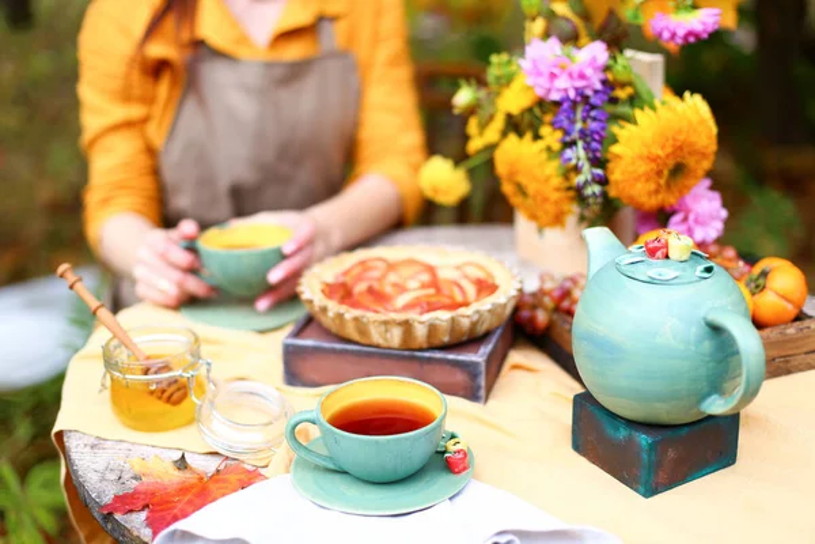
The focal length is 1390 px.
the turquoise teapot seen at [663, 335] how wide
[A] 0.20 m
[B] 0.32 m
=> A
need distance the pie crust seen at [409, 323] to the turquoise saucer seen at [378, 494]
[A] 0.23 m
[B] 0.50 m
=> A
Please compare the pie crust seen at [409, 323] and the turquoise teapot seen at [663, 335] and say which is nearer to the camera.
[A] the turquoise teapot
[B] the pie crust
=> A
